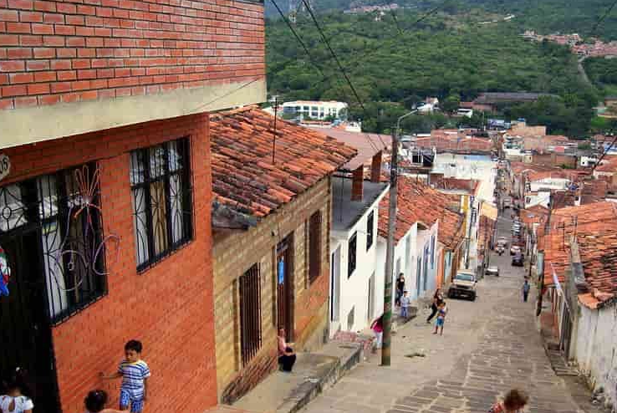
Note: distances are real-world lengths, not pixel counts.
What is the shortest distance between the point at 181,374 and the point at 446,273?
96.0 ft

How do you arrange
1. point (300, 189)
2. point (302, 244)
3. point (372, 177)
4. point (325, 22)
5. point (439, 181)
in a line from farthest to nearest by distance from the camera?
point (439, 181) → point (325, 22) → point (372, 177) → point (302, 244) → point (300, 189)

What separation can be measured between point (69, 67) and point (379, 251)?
16987mm

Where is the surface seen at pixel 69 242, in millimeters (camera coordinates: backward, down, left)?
(-5735, 321, 2139)

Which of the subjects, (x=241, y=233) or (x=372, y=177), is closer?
(x=241, y=233)

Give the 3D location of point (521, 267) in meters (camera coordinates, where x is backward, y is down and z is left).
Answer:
(-53.60, 5.18, -18.17)

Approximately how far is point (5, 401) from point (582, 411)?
9.21 metres

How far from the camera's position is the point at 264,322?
10531mm

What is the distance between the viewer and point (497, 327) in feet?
70.1

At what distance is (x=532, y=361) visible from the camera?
15449mm

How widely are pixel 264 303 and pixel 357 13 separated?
109ft

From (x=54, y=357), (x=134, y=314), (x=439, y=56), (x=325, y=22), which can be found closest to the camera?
(x=54, y=357)

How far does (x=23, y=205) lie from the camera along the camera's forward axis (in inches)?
202

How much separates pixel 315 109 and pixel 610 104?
36152 mm

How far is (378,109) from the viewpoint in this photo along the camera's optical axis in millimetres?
33490

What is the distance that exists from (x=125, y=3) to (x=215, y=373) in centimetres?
519

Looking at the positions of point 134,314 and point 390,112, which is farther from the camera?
point 390,112

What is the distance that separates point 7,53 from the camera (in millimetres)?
4050

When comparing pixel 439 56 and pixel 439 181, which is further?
pixel 439 56

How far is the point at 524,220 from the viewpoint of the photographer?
63623 mm

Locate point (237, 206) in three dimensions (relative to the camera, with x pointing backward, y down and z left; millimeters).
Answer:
(-8419, 8, 943)

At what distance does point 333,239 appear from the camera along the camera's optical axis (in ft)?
50.2

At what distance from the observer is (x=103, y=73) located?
196 inches
